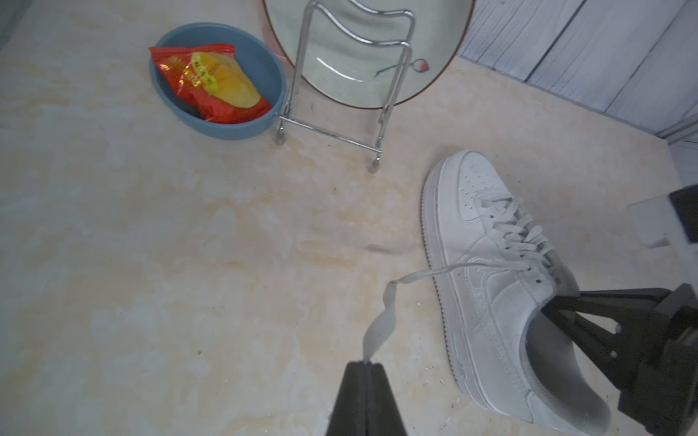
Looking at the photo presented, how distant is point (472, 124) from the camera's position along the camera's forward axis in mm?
386

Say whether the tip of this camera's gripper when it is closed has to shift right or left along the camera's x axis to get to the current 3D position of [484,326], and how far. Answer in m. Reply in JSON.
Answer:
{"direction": "right", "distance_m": 0.115}

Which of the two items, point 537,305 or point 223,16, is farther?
point 223,16

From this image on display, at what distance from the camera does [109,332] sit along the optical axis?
194 millimetres

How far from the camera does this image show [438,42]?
8.49 inches

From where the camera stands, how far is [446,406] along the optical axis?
25.8 centimetres

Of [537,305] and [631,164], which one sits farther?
[631,164]

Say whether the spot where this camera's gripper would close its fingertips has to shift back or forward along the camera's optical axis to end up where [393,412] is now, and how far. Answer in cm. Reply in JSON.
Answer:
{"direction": "back", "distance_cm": 2.9}

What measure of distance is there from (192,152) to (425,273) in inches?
10.95

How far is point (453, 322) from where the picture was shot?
25.7 centimetres

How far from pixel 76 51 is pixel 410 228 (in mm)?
384

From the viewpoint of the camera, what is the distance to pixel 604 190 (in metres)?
0.45

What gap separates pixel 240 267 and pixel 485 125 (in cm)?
40.9

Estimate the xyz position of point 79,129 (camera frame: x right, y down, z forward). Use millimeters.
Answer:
(-256, -88, 225)

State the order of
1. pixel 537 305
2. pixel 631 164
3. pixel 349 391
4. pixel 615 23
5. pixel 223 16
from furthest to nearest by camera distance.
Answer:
pixel 631 164, pixel 615 23, pixel 223 16, pixel 537 305, pixel 349 391

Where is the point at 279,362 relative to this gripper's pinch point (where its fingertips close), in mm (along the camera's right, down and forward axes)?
(-72, 63, 129)

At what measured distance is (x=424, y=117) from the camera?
35.8 cm

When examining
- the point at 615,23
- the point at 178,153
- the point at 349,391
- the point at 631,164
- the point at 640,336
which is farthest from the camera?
the point at 631,164

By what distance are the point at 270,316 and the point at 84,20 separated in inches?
13.52

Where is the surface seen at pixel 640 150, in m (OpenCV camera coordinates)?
(0.608, -0.165, 0.525)

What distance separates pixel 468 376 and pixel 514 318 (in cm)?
7.7

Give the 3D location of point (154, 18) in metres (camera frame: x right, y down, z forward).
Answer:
(-0.228, -0.224, 0.275)

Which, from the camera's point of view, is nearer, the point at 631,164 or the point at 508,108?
the point at 508,108

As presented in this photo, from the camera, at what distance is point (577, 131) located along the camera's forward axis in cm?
47.1

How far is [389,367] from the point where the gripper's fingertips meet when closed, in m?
0.18

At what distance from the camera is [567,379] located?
20.6 cm

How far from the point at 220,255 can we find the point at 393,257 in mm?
181
